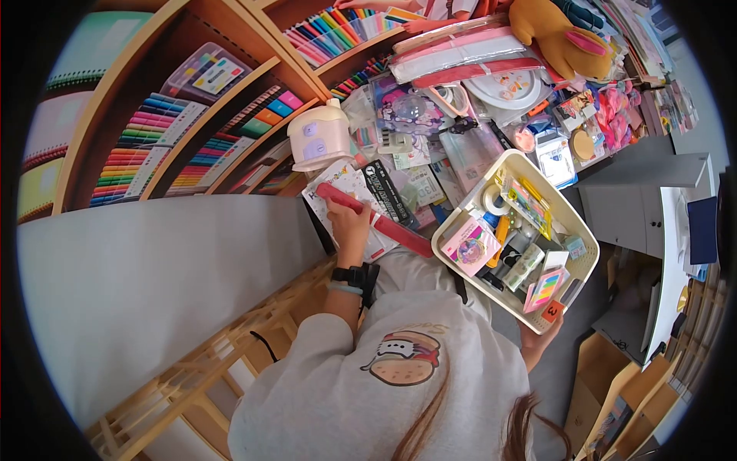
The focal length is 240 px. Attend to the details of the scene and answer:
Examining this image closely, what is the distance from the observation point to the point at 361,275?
42.1cm

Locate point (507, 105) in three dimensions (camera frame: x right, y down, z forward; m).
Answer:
(0.261, -0.243, 0.375)

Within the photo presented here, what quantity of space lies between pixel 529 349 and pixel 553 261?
0.653 ft

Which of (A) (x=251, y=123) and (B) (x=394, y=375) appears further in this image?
(A) (x=251, y=123)

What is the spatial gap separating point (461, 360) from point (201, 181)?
68.9cm

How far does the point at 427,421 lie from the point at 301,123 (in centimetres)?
53.8

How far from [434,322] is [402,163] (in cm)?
36.4

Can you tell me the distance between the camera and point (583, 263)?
40.1 cm

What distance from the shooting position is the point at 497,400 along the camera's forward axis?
0.17 m

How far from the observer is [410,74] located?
37.3cm

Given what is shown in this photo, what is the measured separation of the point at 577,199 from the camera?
1120 millimetres

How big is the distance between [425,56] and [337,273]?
1.434 ft

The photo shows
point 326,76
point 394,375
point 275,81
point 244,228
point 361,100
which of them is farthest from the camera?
point 244,228

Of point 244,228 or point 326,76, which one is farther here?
point 244,228

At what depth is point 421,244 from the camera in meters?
0.51

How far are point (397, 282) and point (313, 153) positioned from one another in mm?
312

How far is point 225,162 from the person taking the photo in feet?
1.64

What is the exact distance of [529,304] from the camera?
41.7cm

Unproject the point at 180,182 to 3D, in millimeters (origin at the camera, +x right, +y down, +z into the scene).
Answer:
(-491, -111, 430)

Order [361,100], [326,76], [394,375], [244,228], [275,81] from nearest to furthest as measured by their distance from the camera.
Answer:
1. [394,375]
2. [275,81]
3. [326,76]
4. [361,100]
5. [244,228]

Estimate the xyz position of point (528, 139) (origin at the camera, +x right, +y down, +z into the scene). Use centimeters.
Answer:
(34.8, -19.9, 43.4)

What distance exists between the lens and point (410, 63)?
369 millimetres
